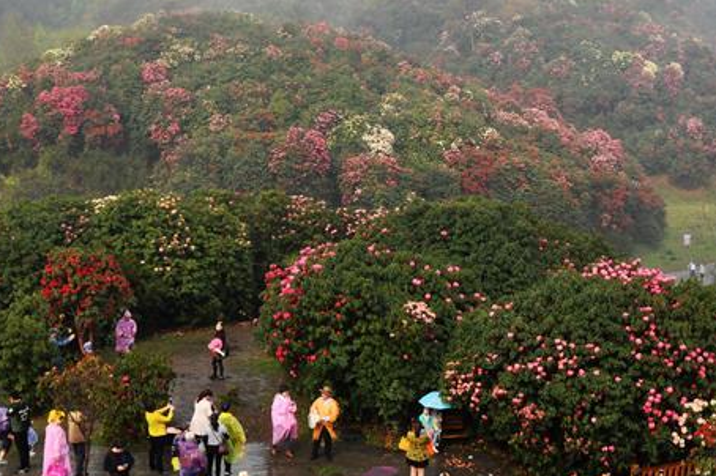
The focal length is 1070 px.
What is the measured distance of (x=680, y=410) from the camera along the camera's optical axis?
15.3 meters

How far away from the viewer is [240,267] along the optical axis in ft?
88.5

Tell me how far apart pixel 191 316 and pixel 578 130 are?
128 ft

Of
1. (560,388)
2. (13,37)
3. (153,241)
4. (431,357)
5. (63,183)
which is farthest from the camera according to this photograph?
(13,37)

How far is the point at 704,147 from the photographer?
193 feet

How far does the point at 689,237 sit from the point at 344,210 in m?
22.1

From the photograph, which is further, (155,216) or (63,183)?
(63,183)

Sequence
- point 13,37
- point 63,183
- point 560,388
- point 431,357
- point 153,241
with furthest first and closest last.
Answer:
1. point 13,37
2. point 63,183
3. point 153,241
4. point 431,357
5. point 560,388

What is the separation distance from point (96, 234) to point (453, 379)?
1166 cm

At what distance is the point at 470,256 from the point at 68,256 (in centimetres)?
825

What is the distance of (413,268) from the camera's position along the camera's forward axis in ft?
67.5

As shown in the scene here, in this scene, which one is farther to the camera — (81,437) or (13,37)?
(13,37)

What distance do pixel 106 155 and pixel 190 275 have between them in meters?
22.2

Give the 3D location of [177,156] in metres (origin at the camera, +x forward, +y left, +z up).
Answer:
(45.10, 7.28, 3.27)

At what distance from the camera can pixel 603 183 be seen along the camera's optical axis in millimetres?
47908

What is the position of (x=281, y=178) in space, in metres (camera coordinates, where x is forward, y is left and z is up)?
(42.80, 2.94, 2.30)

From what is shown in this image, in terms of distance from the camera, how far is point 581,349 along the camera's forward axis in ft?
52.6

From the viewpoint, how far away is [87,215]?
2628 centimetres

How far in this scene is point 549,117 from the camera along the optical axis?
5574cm

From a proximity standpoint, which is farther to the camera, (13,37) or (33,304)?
(13,37)

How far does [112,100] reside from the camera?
48061 millimetres

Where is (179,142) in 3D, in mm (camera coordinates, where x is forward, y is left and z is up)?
(45877, 7329, 3914)

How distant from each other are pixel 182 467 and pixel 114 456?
1.15 m
